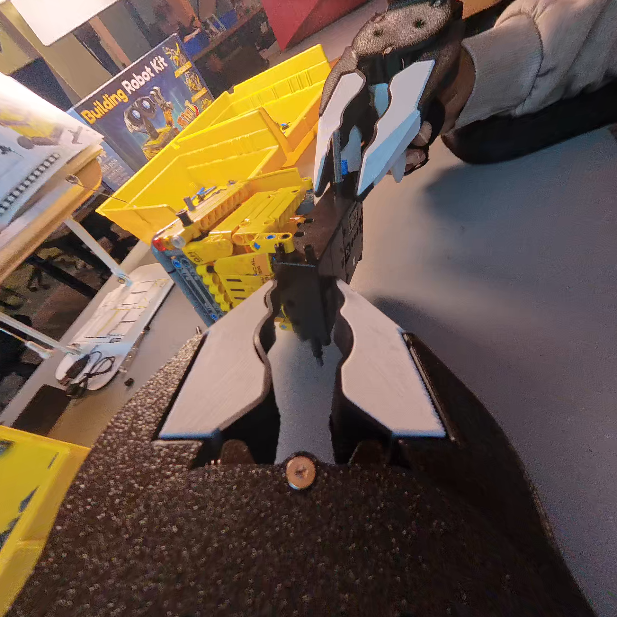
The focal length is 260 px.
camera distance: the spot at pixel [281, 95] less than the spot at pixel [312, 371]? No
What's the range from the camera to the spot at pixel [256, 200] in centimetres? Leave out the unit. 18.3
The spot at pixel [476, 310] and the spot at pixel [147, 274]: which one is nearer to the camera? spot at pixel [476, 310]
How far away from the viewer does the spot at pixel [252, 183] sit in centimetres? Leave out the unit. 19.9
If I'm looking through this camera, how far away is the spot at pixel [149, 153] in centimetres? Leave out the unit. 56.1
Please compute the straight-line distance between the spot at pixel [147, 274] and the spot at pixel [252, 183]. Report lengths in centimetres. Leave out the unit. 36.9
